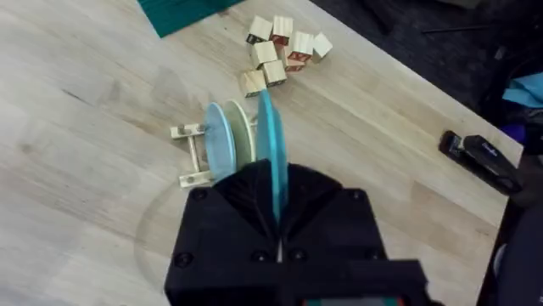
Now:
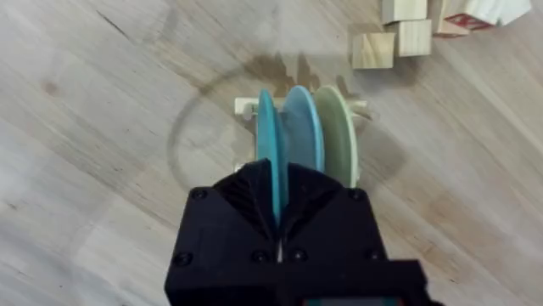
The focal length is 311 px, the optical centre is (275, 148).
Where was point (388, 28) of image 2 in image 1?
[258, 69]
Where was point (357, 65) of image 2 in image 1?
[246, 93]
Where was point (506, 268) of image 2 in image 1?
[390, 212]
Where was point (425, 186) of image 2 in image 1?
[316, 165]
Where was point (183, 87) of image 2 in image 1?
[131, 129]
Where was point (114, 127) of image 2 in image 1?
[79, 168]
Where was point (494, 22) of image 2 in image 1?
[311, 53]
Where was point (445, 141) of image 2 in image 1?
[318, 132]
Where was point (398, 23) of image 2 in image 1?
[262, 64]
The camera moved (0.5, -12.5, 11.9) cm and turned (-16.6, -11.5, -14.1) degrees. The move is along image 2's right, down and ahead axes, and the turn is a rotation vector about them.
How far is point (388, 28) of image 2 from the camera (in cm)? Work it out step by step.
Match in image 1: (258, 69)
Lens distortion: small
With the camera's turn undone = (258, 69) rotated by (16.6, 11.5, 14.1) degrees = (358, -33)
Parallax in y = -33 - 28 = -61 px
Pixels from centre = -33 - 148 = -181 px
Depth = (focal length * move down - pixels from centre * move ahead) / parallax = (311 * (-12.5) - (-181) * 11.9) / (-61) = (-3887.5 - (-2153.9)) / (-61) = -1733.6 / (-61) = 28.4 cm
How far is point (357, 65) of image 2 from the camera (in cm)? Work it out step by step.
Match in image 1: (246, 93)
Lens distortion: small
With the camera's turn undone = (246, 93) rotated by (16.6, 11.5, 14.1) degrees = (337, -6)
Parallax in y = -6 - 65 = -71 px
Pixels from centre = -6 - 148 = -154 px
Depth = (focal length * move down - pixels from centre * move ahead) / parallax = (311 * (-12.5) - (-154) * 11.9) / (-71) = (-3887.5 - (-1832.6)) / (-71) = -2054.9 / (-71) = 28.9 cm
